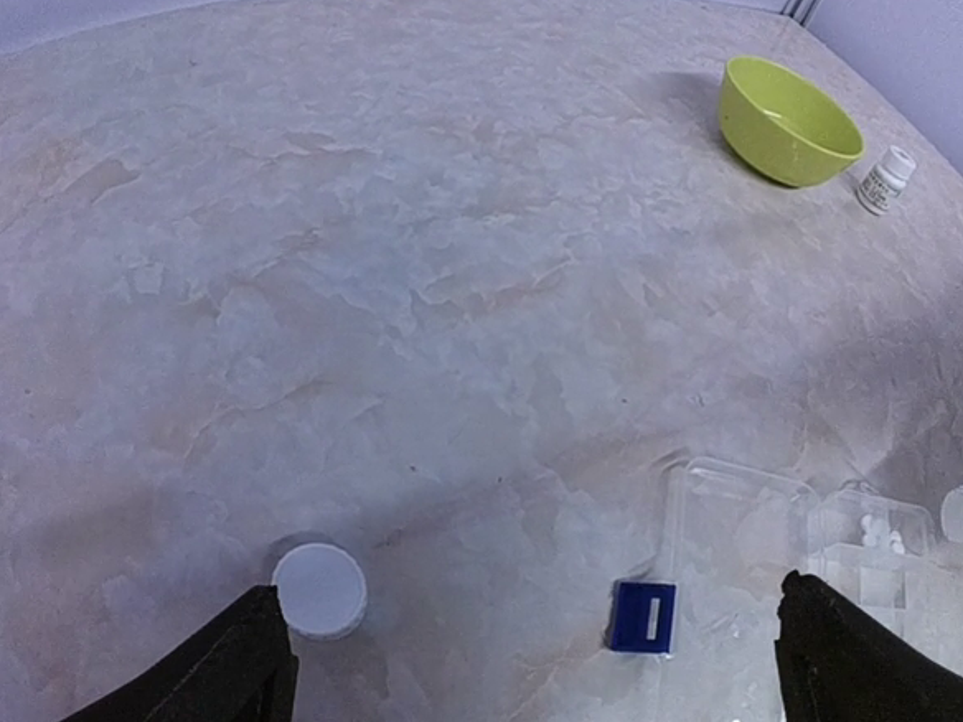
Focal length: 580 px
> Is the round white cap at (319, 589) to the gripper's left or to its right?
left
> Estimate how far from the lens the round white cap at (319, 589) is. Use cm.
15 centimeters
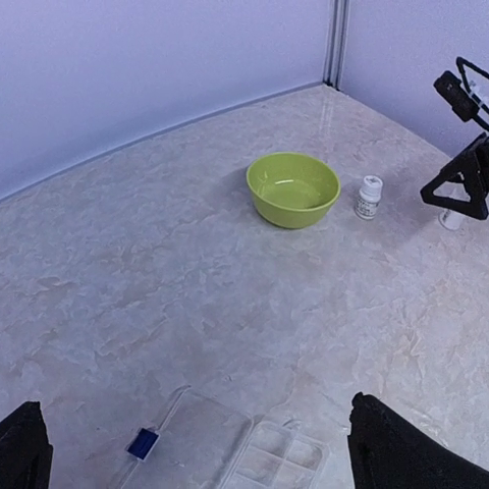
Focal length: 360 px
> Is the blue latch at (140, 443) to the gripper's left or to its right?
left
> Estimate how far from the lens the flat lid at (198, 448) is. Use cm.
27 centimeters
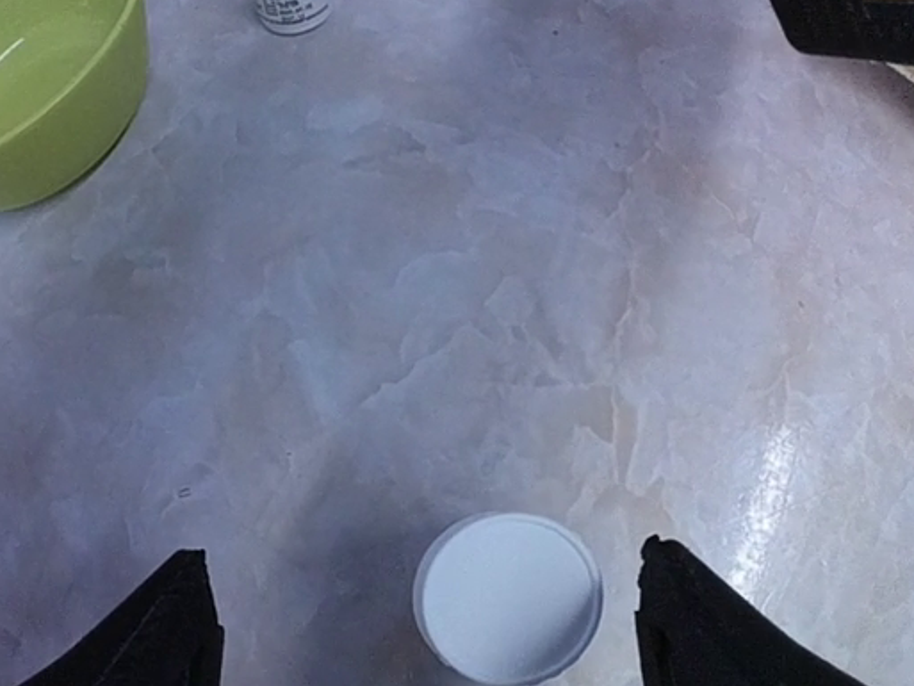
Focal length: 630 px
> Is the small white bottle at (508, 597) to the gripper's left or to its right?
right
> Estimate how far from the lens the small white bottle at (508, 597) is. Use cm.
9 centimeters
